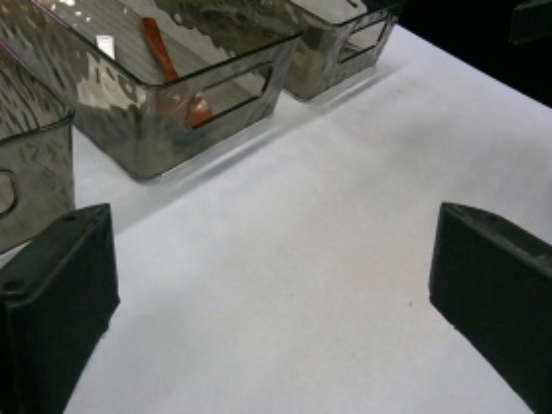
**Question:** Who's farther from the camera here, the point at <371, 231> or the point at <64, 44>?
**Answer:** point at <371, 231>

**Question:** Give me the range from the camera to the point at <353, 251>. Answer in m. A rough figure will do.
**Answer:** 0.29

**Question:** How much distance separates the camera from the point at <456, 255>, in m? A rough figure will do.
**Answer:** 0.09

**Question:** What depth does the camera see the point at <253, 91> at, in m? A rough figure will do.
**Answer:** 0.37

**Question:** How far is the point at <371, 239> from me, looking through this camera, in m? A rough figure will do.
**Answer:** 0.31

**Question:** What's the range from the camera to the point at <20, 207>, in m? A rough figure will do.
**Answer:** 0.20

